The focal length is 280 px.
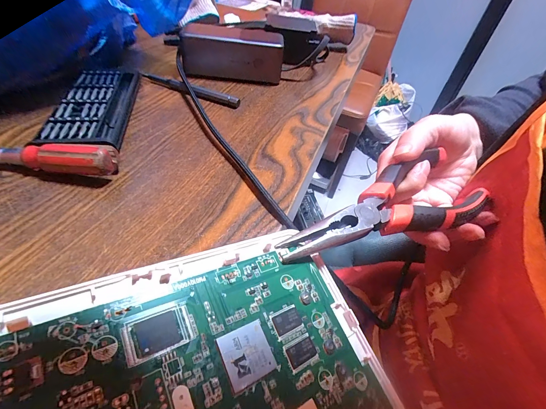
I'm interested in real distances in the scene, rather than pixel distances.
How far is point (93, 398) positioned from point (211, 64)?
364 mm

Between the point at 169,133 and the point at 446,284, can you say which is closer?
the point at 446,284

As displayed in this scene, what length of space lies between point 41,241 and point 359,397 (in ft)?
0.65

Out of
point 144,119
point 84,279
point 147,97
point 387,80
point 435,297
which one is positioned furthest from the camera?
point 387,80

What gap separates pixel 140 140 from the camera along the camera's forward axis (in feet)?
0.84

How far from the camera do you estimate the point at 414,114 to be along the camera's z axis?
139.7 cm

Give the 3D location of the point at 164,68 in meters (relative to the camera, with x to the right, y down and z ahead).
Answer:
(-0.146, -0.183, 0.371)

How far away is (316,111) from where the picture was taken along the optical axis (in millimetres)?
333

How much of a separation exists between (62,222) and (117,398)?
0.15 meters

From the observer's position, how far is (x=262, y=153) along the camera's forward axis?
26.3 cm

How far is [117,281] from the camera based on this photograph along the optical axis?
0.348 ft

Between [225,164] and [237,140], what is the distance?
41 millimetres

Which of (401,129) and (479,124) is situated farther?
(401,129)

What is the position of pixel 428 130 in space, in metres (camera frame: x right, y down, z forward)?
(0.110, -0.052, 0.195)

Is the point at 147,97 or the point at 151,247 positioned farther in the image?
the point at 147,97

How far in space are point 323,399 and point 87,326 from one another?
3.59 inches

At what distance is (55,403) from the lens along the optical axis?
0.254ft

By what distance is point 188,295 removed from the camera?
110 millimetres

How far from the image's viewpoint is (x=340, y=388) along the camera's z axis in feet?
0.38

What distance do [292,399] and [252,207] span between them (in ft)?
0.43

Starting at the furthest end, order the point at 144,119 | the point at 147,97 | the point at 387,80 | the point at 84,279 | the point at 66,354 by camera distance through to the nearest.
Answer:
the point at 387,80 → the point at 147,97 → the point at 144,119 → the point at 84,279 → the point at 66,354

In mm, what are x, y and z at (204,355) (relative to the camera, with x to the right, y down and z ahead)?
(-25, 55, 100)

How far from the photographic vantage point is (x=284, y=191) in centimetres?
23.0
